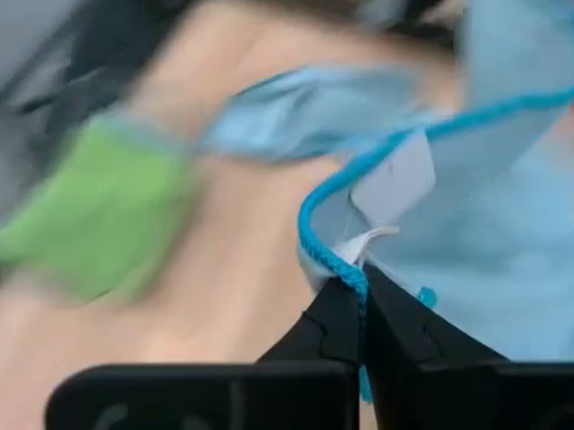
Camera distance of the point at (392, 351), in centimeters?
Depth: 6.9 cm.
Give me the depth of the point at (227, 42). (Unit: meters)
The point at (227, 42) sits about 0.645 m away.
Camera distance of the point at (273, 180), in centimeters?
It's about 54.2 cm away.
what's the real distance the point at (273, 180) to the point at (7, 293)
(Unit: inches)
About 13.8 in.
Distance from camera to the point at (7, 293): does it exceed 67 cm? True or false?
False
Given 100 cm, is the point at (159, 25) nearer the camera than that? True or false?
True
